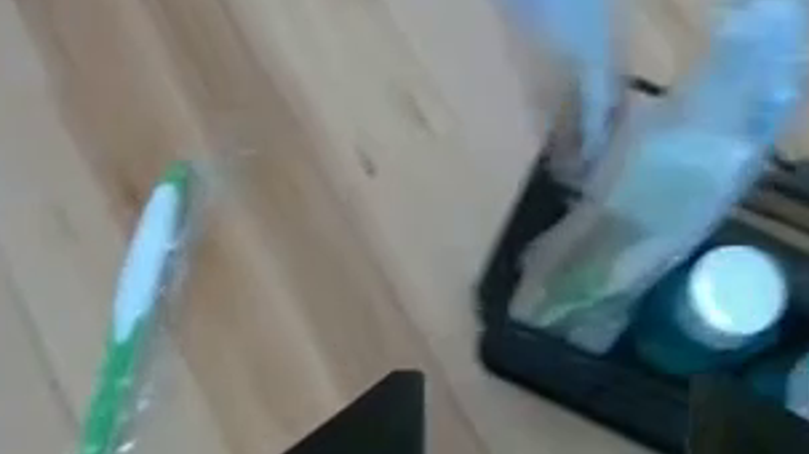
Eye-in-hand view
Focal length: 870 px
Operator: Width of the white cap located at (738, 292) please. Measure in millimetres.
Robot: 23 millimetres
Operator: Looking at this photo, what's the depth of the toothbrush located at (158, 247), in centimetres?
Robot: 32 centimetres
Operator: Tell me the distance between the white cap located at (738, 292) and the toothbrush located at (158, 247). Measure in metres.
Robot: 0.21 metres
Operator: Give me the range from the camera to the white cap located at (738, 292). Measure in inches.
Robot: 8 inches
